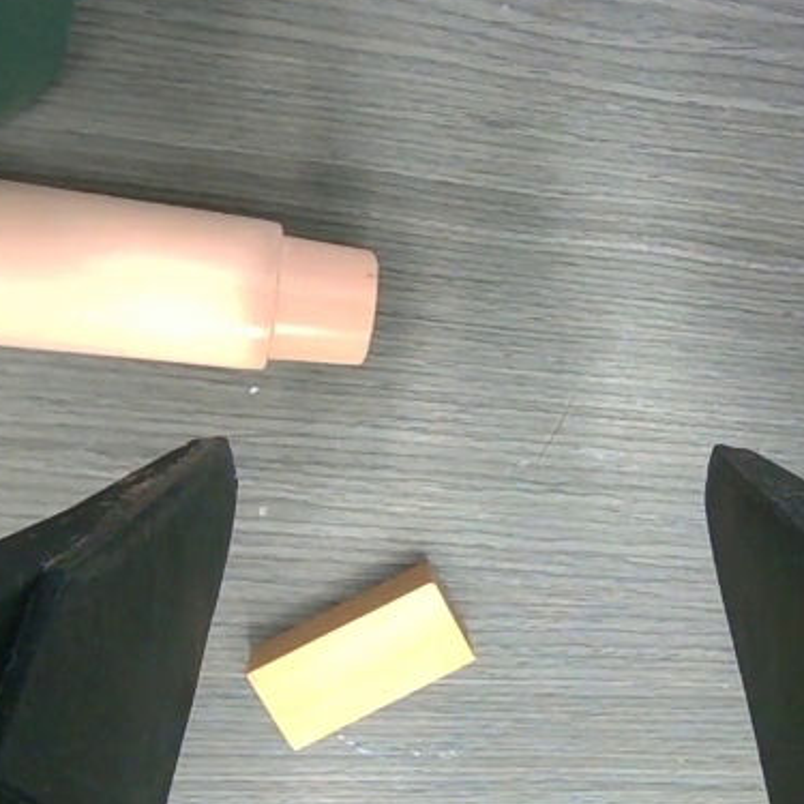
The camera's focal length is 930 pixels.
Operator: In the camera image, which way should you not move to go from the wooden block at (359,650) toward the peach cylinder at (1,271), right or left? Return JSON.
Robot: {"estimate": "right"}
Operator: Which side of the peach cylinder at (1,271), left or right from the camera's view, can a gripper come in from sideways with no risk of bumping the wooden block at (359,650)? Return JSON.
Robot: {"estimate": "left"}
